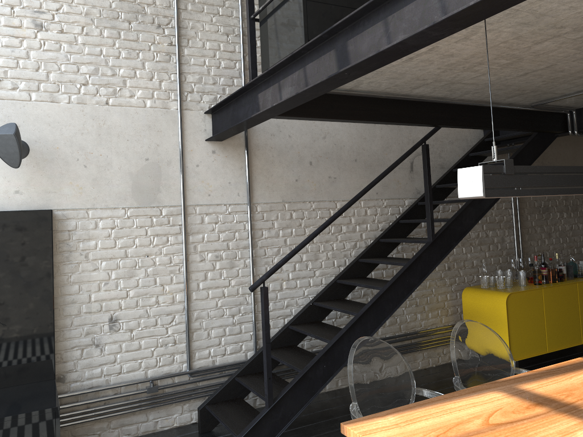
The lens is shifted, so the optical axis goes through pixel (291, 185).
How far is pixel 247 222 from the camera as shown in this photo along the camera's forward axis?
432 cm

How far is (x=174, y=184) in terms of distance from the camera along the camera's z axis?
4.05 meters

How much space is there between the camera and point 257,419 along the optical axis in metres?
3.26

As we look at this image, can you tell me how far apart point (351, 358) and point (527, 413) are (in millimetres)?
807

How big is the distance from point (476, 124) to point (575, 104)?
1068 millimetres

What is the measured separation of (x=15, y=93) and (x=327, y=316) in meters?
3.12

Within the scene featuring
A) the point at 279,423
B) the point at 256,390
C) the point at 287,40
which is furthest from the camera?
the point at 256,390

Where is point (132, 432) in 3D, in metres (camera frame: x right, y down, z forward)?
(-1.18, 1.84, 3.76)

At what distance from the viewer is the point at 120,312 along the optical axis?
3798 millimetres

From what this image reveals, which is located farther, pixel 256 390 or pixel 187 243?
pixel 187 243

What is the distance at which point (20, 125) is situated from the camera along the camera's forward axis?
141 inches

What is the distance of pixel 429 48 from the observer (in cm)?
276

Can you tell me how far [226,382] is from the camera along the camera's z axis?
391cm

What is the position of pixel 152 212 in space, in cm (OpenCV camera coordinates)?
(-109, 21, 396)

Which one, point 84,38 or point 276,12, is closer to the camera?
point 276,12

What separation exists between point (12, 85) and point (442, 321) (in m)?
4.45

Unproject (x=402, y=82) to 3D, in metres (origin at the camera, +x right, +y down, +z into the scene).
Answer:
(0.76, -0.71, 3.48)

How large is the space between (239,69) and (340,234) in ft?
5.82

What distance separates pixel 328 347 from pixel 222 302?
3.45ft

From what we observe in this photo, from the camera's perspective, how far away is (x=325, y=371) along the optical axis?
352 centimetres

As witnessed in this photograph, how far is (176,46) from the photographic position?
13.5ft

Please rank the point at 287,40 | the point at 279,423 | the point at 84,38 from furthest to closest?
the point at 84,38 > the point at 279,423 > the point at 287,40

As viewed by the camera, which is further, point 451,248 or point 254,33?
point 451,248
